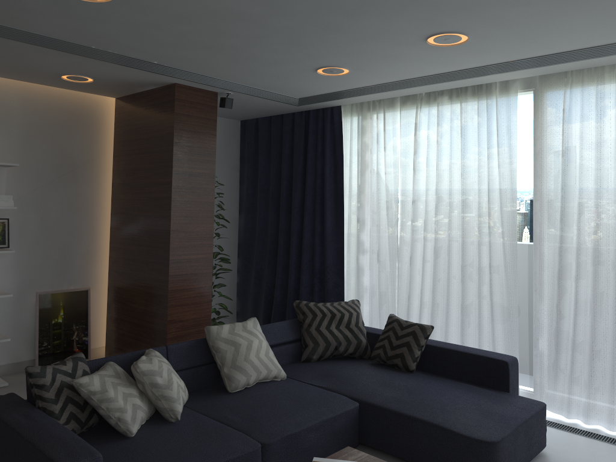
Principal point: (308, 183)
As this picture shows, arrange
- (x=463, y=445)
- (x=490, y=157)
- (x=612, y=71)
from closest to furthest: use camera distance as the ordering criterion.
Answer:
(x=463, y=445) → (x=612, y=71) → (x=490, y=157)

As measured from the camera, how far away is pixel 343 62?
382cm

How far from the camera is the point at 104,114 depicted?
5298mm

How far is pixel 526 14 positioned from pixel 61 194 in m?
4.19

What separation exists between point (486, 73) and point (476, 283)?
5.67 ft

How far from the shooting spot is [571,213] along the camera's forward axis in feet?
12.9

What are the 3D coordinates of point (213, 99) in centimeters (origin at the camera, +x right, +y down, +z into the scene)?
(-86, -77, 485)

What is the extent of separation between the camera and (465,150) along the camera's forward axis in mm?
4513

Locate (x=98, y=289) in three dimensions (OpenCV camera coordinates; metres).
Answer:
(-2.06, 1.04, 5.22)

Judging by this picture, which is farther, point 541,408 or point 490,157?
point 490,157

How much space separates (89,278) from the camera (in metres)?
5.16

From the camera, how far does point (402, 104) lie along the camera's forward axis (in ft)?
16.4

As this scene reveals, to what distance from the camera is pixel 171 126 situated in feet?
14.9

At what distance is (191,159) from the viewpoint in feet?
15.3

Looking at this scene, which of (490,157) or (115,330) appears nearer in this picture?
(490,157)

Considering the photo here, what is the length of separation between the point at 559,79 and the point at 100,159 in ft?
13.7

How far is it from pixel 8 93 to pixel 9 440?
10.7 feet

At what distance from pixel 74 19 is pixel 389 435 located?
121 inches

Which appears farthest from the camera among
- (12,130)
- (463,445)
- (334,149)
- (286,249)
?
(286,249)

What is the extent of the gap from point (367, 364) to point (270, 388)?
0.92 metres

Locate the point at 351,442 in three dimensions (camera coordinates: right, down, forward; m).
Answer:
(0.26, 1.57, 3.21)

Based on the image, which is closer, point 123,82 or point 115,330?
point 123,82

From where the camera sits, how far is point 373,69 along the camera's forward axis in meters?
3.99
